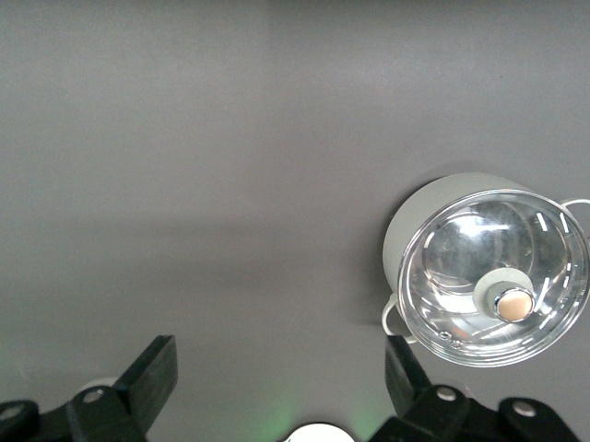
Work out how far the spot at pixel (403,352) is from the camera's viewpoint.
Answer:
Approx. 13.2 cm
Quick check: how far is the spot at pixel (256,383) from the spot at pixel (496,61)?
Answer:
Approx. 66.7 cm
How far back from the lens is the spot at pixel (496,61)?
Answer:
Approx. 49.8 cm
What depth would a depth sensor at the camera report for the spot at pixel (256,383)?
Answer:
Approx. 67.6 cm
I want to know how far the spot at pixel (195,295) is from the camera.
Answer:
Approx. 63.2 cm
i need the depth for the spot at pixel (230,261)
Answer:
Approx. 61.0 cm
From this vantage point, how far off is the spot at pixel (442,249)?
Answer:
Approx. 54.4 cm
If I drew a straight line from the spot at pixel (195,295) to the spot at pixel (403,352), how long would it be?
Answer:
Approx. 55.2 cm
